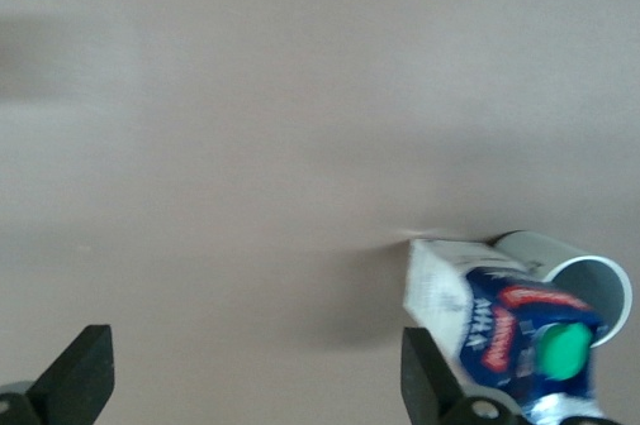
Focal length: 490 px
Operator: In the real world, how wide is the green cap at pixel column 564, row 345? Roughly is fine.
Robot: 3 centimetres
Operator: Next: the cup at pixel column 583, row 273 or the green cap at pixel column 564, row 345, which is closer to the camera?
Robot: The green cap
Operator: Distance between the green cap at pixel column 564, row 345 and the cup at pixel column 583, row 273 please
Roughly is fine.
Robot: 19 centimetres
